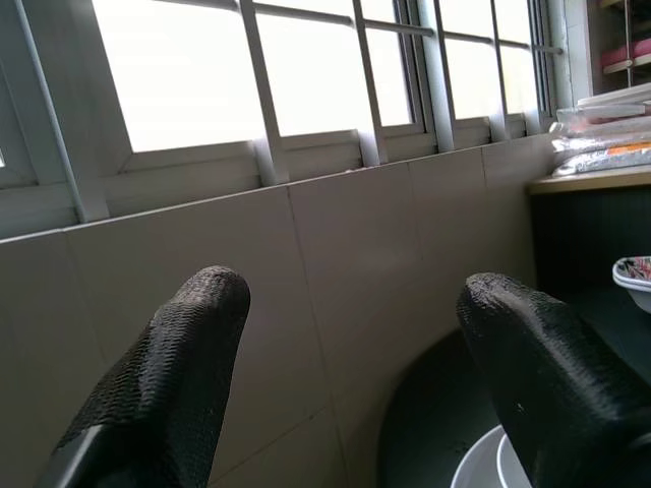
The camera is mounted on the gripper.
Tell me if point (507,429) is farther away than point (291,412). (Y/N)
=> N
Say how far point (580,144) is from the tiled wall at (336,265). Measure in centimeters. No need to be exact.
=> 62
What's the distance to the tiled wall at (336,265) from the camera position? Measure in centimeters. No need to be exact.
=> 45
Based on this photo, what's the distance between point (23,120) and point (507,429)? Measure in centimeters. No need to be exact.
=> 40
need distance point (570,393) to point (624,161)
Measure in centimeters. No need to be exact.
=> 84
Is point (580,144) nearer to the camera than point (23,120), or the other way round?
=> point (23,120)
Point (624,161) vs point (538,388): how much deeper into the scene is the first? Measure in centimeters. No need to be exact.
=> 66
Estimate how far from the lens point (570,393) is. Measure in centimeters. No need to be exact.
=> 6
